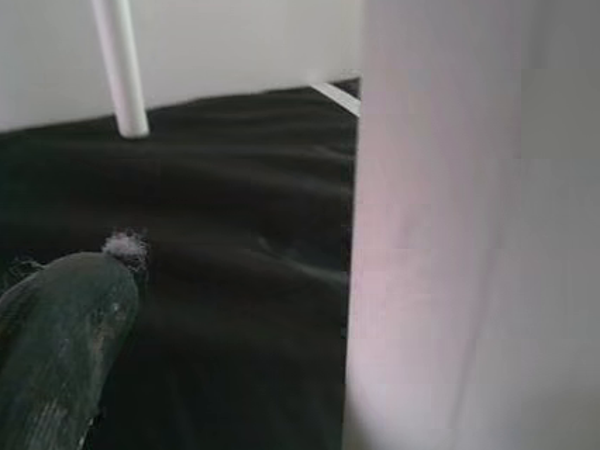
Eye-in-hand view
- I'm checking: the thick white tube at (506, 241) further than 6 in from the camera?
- No.
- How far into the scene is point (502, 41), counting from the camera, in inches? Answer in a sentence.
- Seen from the camera, point (502, 41) lies at a depth of 2.1 in.
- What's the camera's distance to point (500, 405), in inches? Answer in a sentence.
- Along the camera's viewing axis, point (500, 405) is 2.5 in out.
